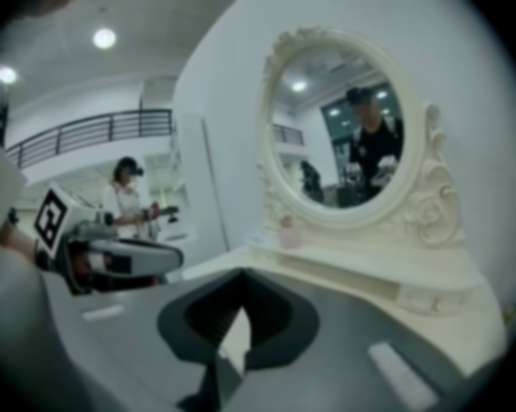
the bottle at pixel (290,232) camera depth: 16 in
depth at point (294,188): 20 in
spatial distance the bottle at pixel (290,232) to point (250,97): 25 in
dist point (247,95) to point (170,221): 86 in
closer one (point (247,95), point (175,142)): point (247,95)
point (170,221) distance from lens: 79 in
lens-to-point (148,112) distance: 91 in
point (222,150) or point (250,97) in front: point (250,97)
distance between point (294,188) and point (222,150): 25 in
